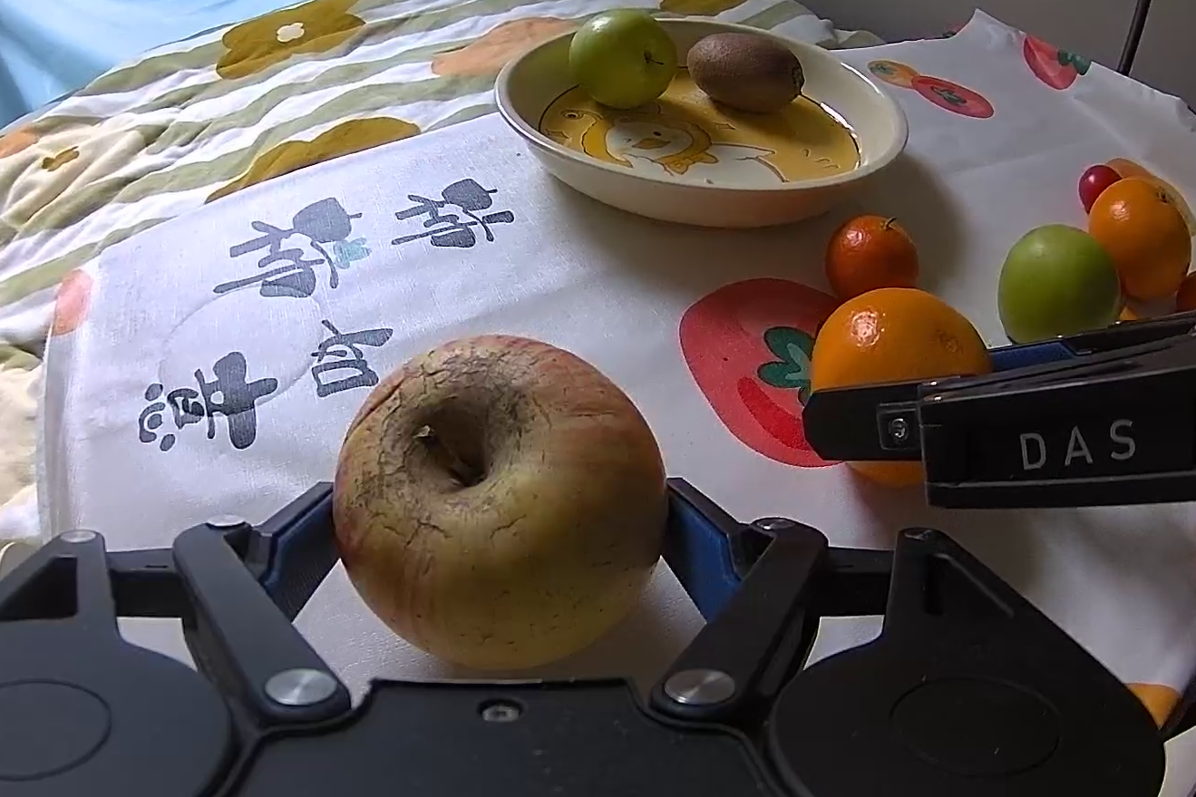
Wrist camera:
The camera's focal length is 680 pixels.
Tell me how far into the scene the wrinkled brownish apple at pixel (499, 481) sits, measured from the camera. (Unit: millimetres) 119 millimetres or so.
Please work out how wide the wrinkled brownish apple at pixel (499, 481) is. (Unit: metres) Somewhere near 0.066 metres.
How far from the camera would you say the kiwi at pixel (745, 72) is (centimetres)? That's 31.5 centimetres.
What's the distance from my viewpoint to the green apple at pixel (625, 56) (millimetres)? The depth is 312 millimetres.
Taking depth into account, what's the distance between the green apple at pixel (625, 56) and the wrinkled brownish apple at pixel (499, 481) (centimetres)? approx 26.2 centimetres
